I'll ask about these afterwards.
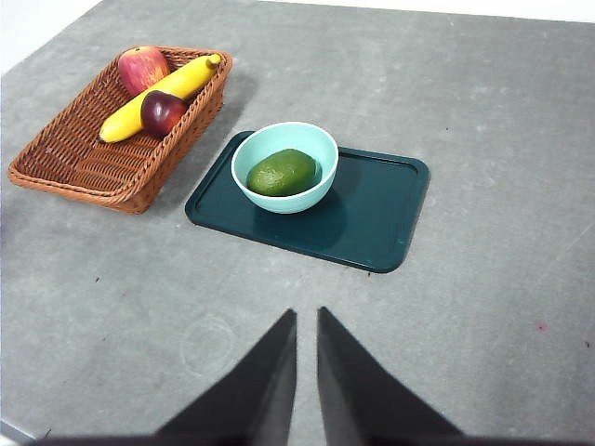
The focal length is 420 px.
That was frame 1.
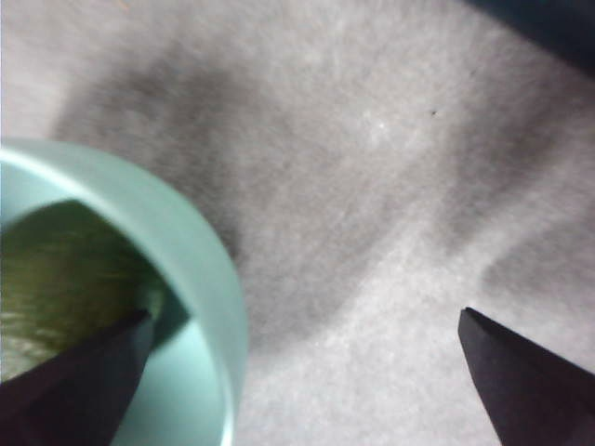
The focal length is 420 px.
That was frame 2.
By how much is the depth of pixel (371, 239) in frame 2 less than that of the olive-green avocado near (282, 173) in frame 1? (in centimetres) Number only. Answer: 31.9
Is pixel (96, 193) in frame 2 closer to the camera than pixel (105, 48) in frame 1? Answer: Yep
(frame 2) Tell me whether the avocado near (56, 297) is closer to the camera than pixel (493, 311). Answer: Yep
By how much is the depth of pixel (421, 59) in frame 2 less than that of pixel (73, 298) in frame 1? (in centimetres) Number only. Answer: 34.3
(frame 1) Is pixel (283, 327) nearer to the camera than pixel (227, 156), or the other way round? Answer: pixel (283, 327)
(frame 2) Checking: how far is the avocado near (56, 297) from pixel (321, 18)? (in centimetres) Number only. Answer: 10.5
